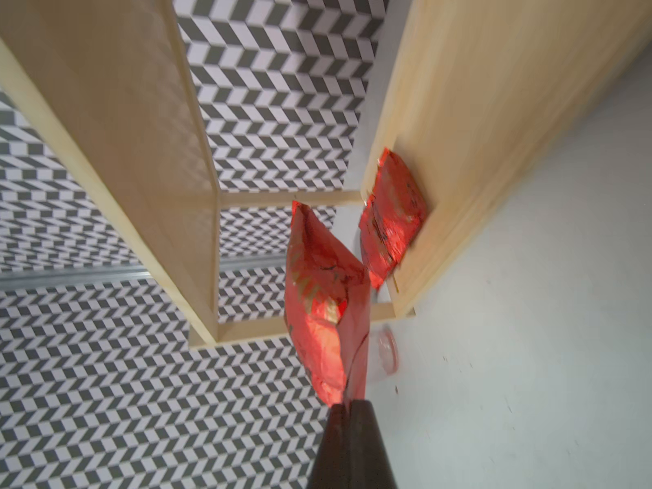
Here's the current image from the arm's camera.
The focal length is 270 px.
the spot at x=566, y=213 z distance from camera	5.4 inches.
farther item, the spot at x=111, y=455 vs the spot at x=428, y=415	The spot at x=111, y=455.
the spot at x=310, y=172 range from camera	22.2 inches.
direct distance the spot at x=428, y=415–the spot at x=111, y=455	26.4 inches.
